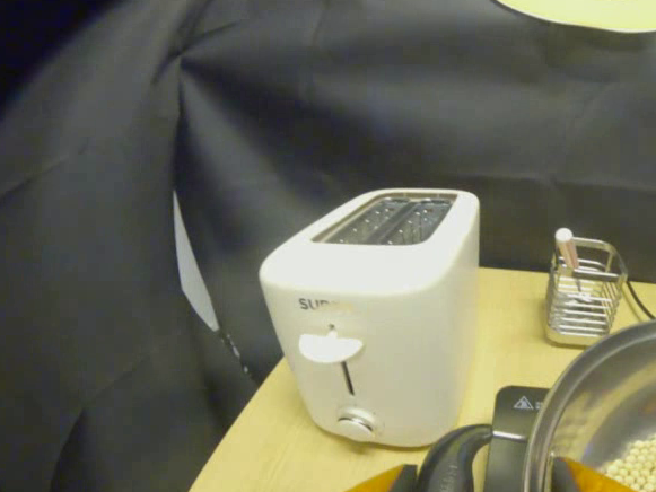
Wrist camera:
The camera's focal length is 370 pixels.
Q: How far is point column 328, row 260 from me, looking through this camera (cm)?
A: 21.8 cm
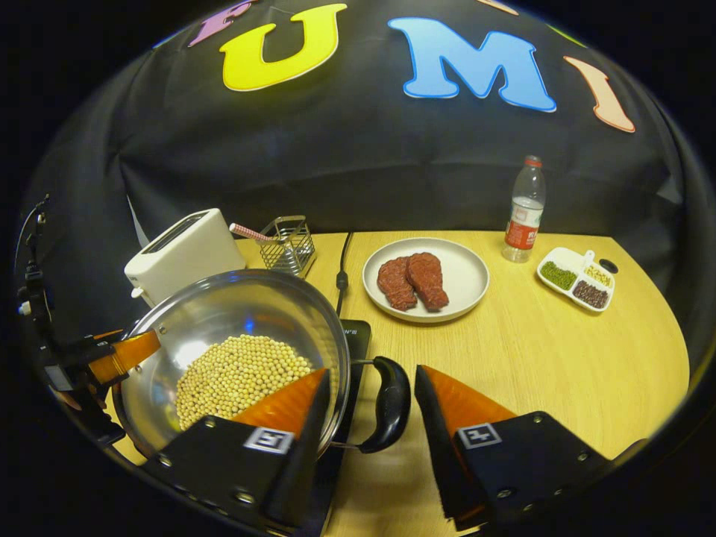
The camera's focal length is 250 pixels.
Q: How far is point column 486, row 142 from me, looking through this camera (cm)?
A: 37.9 cm
